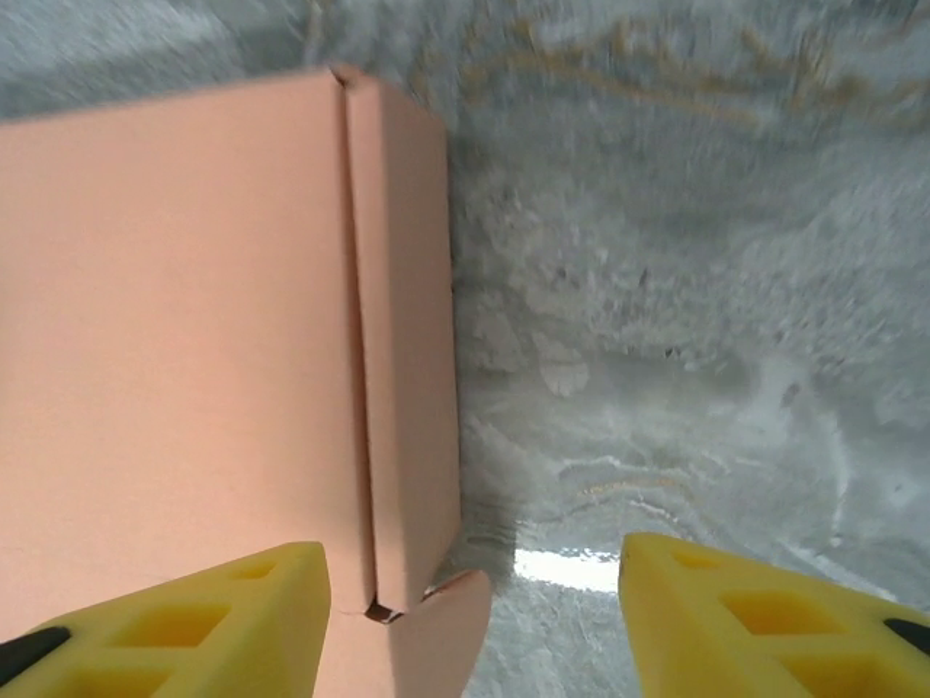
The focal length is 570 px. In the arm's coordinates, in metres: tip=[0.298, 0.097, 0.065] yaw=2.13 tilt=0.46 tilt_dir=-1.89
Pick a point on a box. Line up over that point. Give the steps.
Box: at (227, 364)
Spot straight below the gripper: (535, 471)
Offset right in the picture ~ -0.054 m
Offset up in the picture ~ 0.032 m
Picture right, in the arm's axes = (cos(yaw), sin(yaw)) = (cos(2.13), sin(2.13)) = (-0.531, 0.848)
Picture up, in the arm's axes = (-sin(yaw), cos(yaw)) = (-0.848, -0.531)
Move = offset right * picture right + offset up * picture up = -0.054 * (-0.531, 0.848) + 0.032 * (-0.848, -0.531) = (0.002, -0.063) m
New position = tip + move = (0.298, 0.097) + (0.002, -0.063) = (0.300, 0.034) m
Distance to move = sqrt(0.002**2 + (-0.063)**2) = 0.063 m
Already lined up (within 0.02 m)? 0.063 >= 0.02, so no
